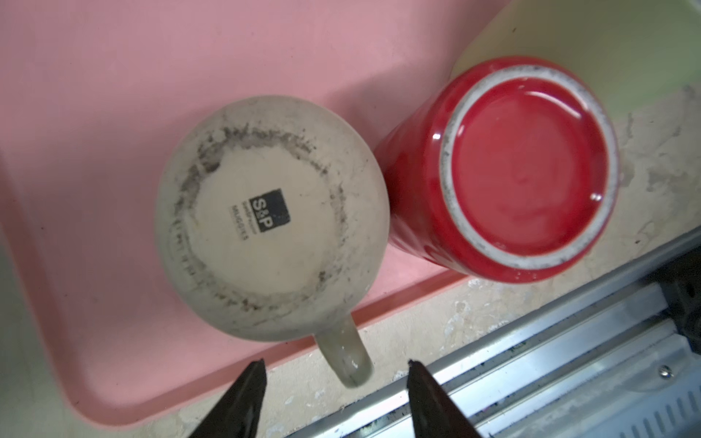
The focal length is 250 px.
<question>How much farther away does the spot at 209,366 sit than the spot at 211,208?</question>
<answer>Around 8.5 centimetres</answer>
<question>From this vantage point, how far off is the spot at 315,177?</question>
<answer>Around 7.9 centimetres</answer>
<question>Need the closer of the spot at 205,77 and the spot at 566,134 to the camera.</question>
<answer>The spot at 566,134</answer>
